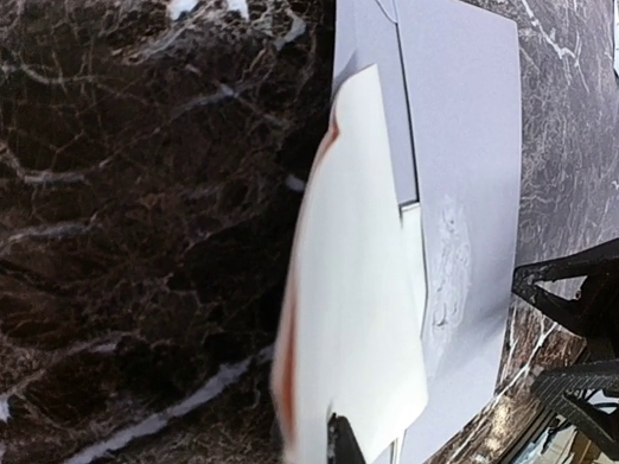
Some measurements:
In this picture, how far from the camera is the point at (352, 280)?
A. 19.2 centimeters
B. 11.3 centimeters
B.
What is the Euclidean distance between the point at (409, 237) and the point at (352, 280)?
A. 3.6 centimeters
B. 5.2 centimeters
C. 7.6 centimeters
A.
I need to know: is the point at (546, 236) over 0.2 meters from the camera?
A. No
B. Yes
B.
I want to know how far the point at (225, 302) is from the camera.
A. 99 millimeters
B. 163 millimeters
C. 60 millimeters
A.
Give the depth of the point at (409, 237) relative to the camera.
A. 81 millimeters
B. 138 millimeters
B.
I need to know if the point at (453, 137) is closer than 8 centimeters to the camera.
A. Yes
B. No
B.
